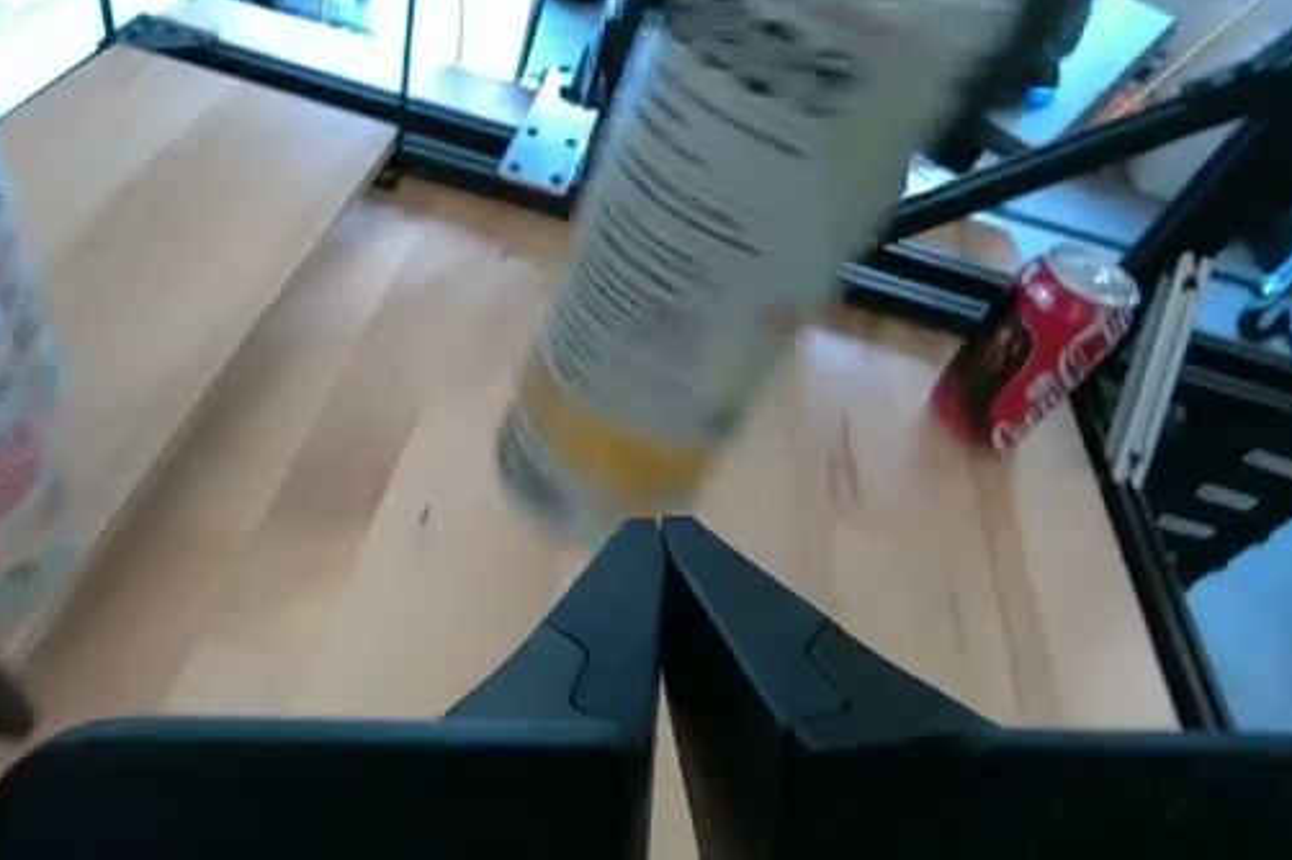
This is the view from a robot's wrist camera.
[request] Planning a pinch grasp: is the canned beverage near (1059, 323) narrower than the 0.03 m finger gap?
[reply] Nope
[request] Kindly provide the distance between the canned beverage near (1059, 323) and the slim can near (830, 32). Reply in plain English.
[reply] The distance is about 0.403 m.
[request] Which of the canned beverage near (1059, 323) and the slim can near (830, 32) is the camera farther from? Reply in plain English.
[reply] Probably the canned beverage.
